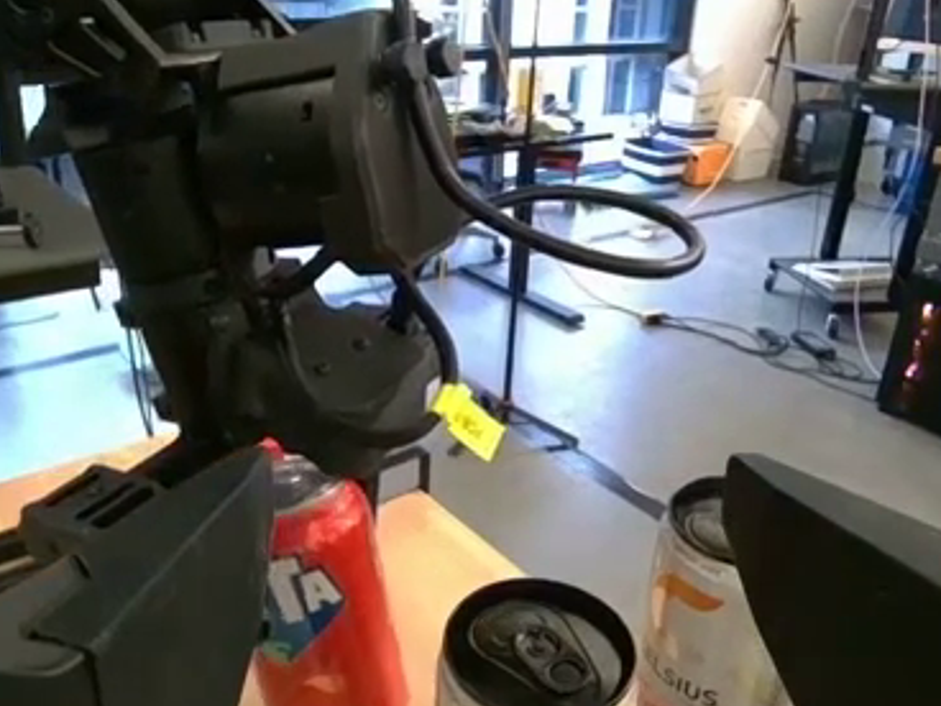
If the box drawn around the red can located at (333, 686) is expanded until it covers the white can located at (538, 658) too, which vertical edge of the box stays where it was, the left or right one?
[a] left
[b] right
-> [a]
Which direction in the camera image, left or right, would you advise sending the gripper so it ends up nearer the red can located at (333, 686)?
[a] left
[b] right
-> [a]
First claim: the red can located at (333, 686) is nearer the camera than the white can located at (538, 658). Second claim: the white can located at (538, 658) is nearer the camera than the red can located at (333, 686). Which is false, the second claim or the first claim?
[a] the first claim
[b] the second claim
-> [a]
